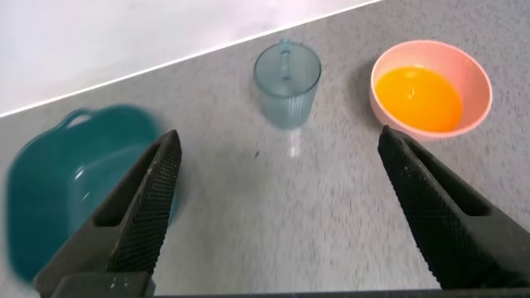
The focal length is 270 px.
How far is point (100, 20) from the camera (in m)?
0.39
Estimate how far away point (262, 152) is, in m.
0.41
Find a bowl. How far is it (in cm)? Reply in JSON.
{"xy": [433, 55], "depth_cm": 37.5}
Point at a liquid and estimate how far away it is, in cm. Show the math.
Position in the image: (418, 96)
Endpoints: (381, 78), (461, 118)
Span in the image = √((461 - 381)² + (118 - 78)²) = 89 px
Real span ≈ 11.9 cm
Distance = focal length × real span / span in the image = 270 × 11.9 / 89 = 36.1 cm
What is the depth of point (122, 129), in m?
0.40
